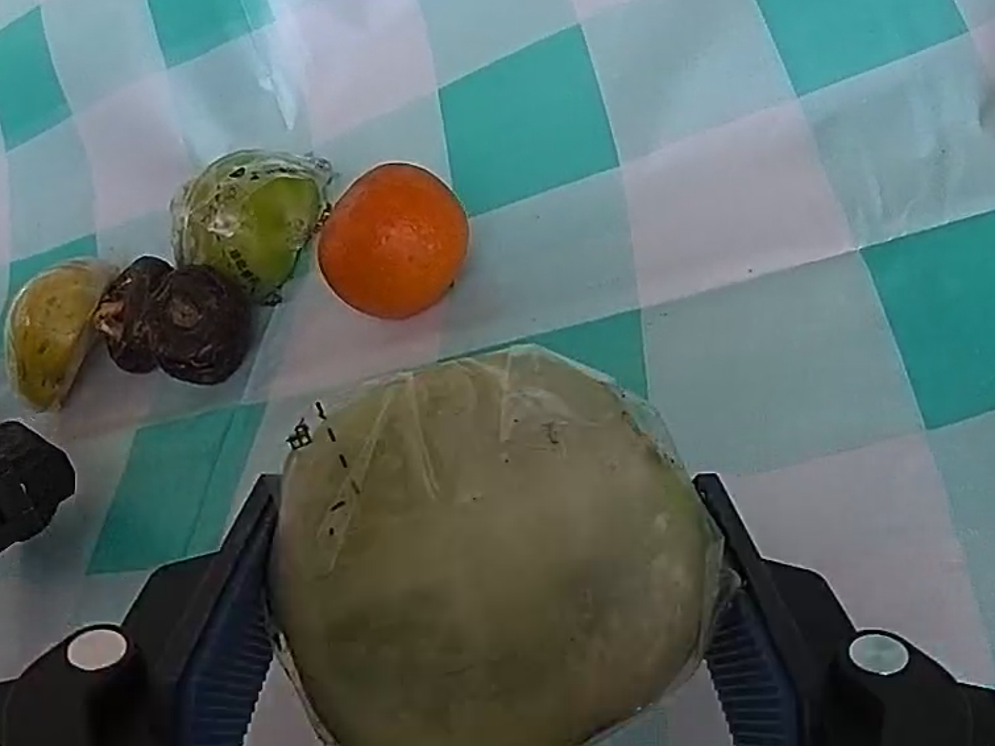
Query: how wide is the small orange @ (392, 248), more than 2.3 centimeters?
A: Yes
B: No
Result: A
Query: The teal-and-white cloth @ (962, 28) is how far from the small orange @ (392, 248)?
A: 17.7 centimeters
B: 12.3 centimeters
Result: A
